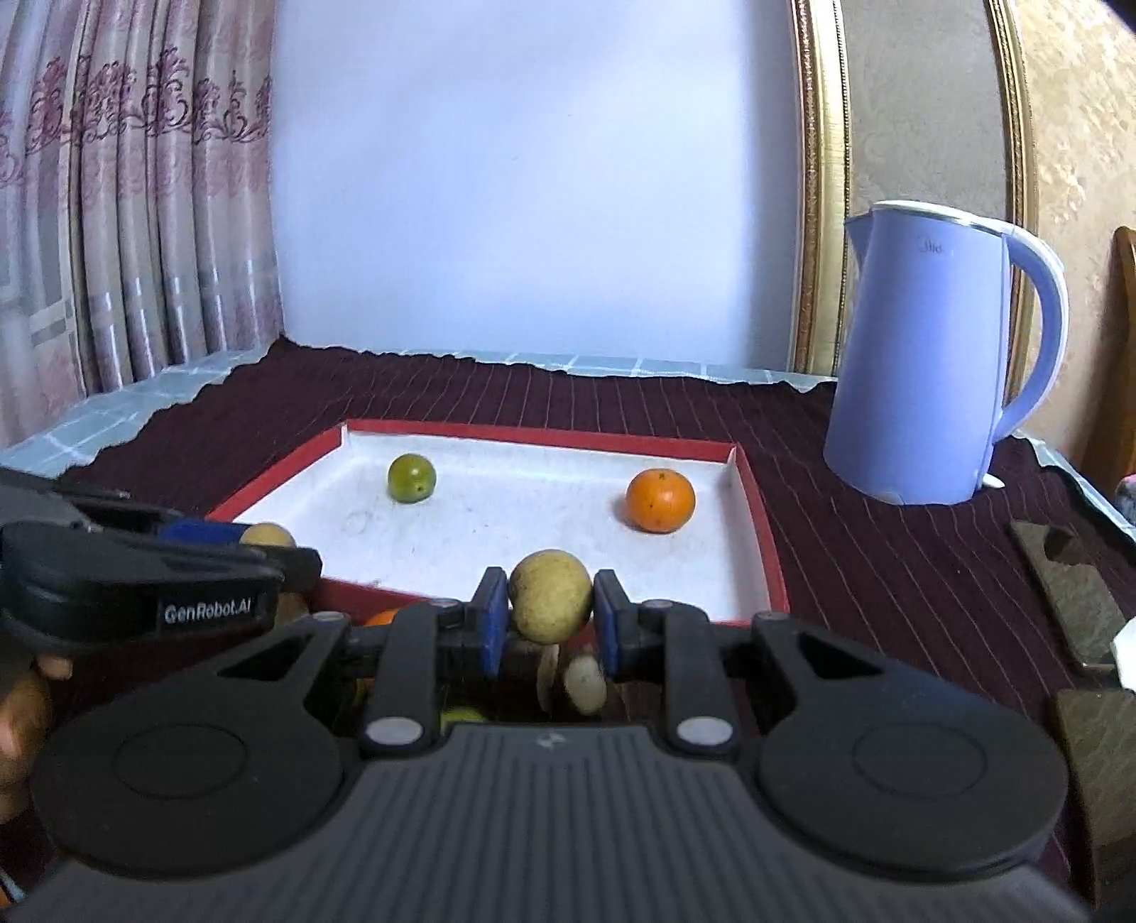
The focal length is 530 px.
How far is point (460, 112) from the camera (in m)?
0.89
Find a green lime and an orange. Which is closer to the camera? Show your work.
Green lime: at (412, 478), depth ≈ 35.3 cm
Orange: at (660, 498), depth ≈ 31.0 cm
Depths: 31.0 < 35.3
Closer: orange
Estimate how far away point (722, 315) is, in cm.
87.8
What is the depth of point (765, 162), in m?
0.74
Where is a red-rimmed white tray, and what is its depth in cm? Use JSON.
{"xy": [515, 495], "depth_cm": 37.0}
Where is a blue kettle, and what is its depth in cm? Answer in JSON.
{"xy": [916, 424], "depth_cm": 32.6}
